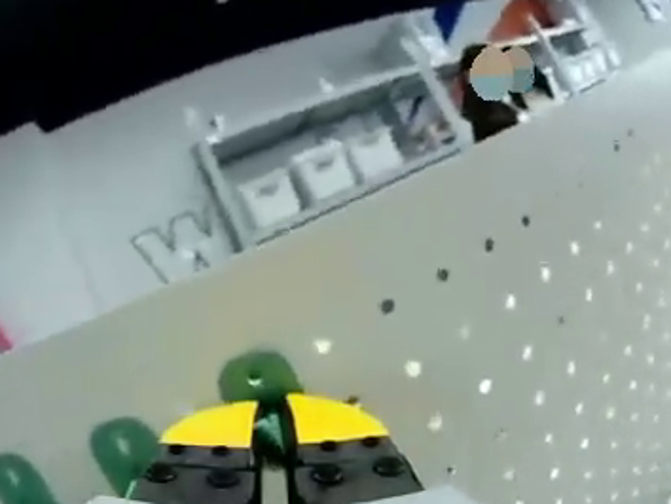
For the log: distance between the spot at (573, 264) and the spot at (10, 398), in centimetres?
23.8 cm or so.
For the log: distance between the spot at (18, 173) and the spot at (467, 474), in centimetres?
294.4 cm or so.
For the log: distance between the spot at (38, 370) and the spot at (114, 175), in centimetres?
264.6 cm or so.
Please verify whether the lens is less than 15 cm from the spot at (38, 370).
yes
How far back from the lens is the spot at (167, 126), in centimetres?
About 244.6 cm.
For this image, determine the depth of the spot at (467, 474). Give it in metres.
It's 0.146 m away.
